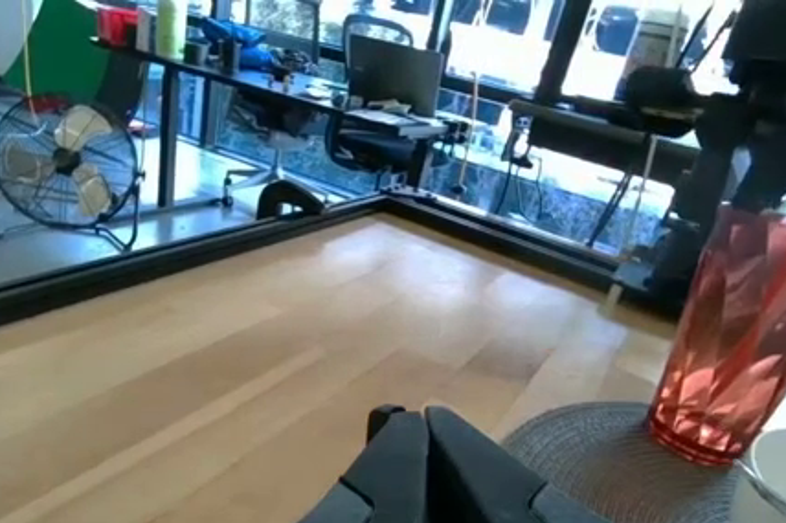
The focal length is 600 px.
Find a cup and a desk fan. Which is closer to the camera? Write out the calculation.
Cup: pixel (753, 333), depth ≈ 35.6 cm
Desk fan: pixel (63, 164), depth ≈ 276.3 cm
Comparison: 35.6 < 276.3
Closer: cup
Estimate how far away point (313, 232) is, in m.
0.69
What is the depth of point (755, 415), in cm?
37.3
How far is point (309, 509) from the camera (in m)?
0.30
